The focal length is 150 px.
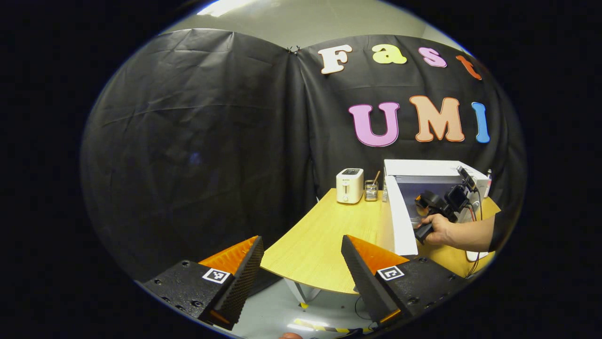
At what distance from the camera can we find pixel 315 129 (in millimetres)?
964

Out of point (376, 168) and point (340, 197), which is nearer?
point (340, 197)

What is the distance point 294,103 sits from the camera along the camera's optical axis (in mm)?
868

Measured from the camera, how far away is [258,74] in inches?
23.17

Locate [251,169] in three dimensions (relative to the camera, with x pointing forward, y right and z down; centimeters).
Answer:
(59.9, -20.6, -1.4)

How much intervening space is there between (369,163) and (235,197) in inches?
30.03

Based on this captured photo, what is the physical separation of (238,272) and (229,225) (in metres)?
0.519

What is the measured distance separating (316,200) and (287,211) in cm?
34.1

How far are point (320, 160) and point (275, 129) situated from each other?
0.419 m

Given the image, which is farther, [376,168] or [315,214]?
[376,168]

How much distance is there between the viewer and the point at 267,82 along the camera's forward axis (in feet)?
2.111

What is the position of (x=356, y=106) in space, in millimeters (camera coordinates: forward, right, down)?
(796, 343, -461)

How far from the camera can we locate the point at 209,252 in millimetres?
419

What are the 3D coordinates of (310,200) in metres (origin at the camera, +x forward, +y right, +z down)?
(1.050, 0.066, 0.231)

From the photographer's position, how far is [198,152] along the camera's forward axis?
1.360ft

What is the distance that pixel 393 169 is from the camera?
43.5 cm

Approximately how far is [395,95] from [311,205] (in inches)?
39.83

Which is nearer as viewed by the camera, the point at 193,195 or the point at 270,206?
the point at 193,195

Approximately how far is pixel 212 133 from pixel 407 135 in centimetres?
94.6

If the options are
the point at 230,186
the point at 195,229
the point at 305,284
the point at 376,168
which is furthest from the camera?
the point at 376,168

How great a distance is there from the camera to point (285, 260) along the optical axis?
37.3cm

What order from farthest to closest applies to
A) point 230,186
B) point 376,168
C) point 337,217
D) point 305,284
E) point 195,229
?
point 376,168
point 337,217
point 230,186
point 195,229
point 305,284

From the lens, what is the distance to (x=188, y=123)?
0.370 meters
